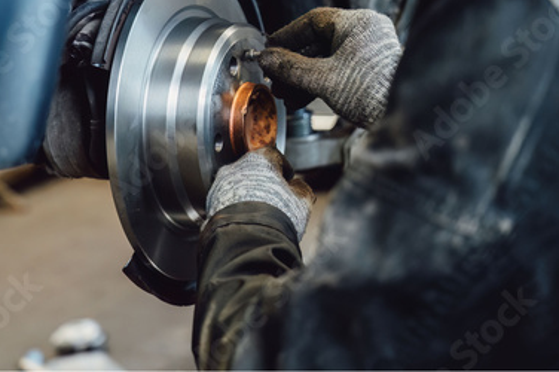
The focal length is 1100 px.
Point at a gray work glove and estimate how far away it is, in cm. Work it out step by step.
Pixel: (335, 61)
Endpoints: (260, 55), (396, 67)
Span in pixels = √((396 - 260)² + (67 - 55)²) = 137 px
True span ≈ 11.9 cm
Depth = focal length · true span / span in pixels = 1100 · 11.9 / 137 = 95.5 cm
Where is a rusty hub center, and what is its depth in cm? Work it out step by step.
Pixel: (253, 118)
Endpoints: (250, 151), (256, 84)
Span in pixels = √((256 - 250)² + (151 - 84)²) = 67 px
True span ≈ 6.1 cm
Depth = focal length · true span / span in pixels = 1100 · 6.1 / 67 = 100.1 cm
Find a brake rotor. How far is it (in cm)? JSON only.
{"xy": [180, 100], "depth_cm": 98.5}
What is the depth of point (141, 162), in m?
0.982
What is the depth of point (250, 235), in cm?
84.4
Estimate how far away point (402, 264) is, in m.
0.663
